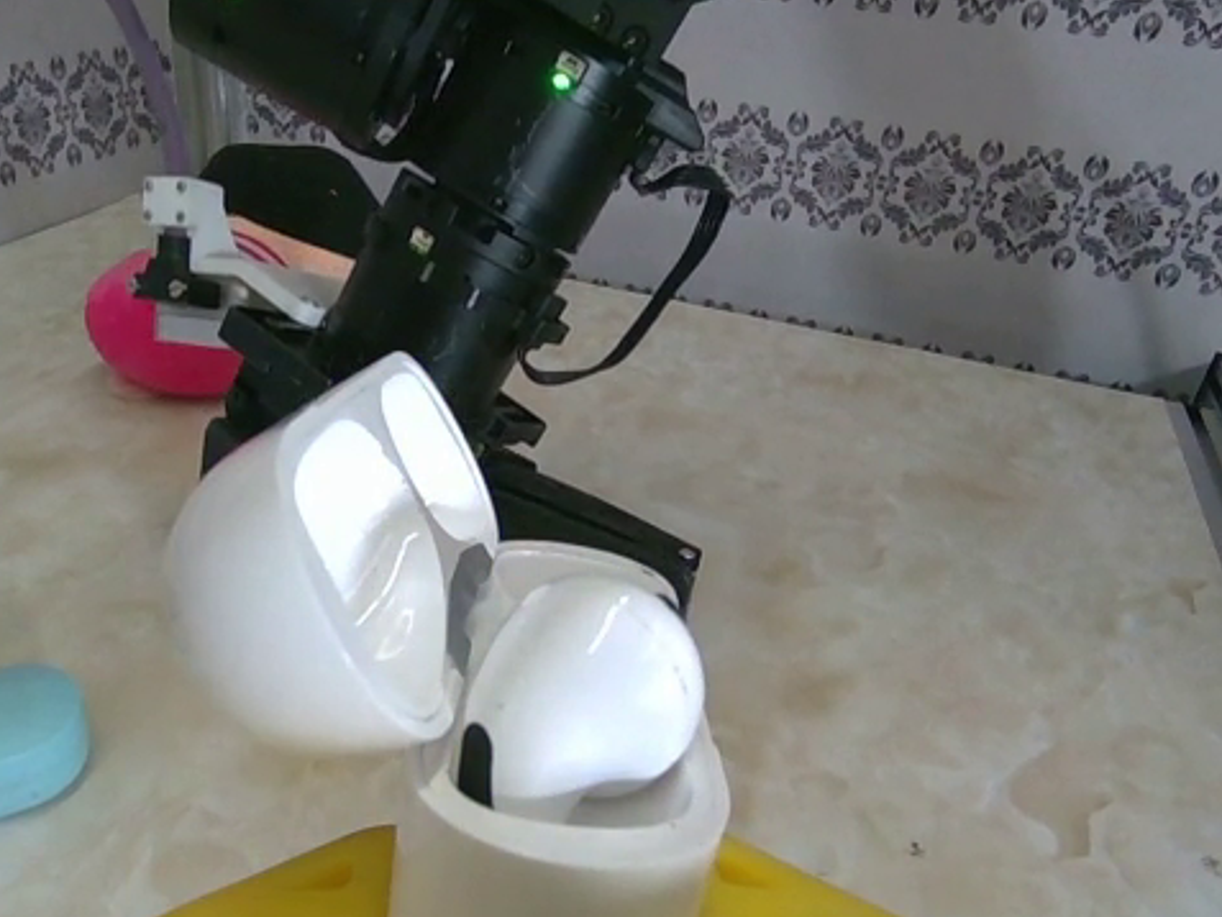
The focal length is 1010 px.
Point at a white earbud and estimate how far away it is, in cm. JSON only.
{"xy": [590, 682], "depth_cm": 6.4}
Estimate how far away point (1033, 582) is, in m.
0.40
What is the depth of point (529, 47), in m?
0.25
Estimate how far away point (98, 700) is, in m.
0.32
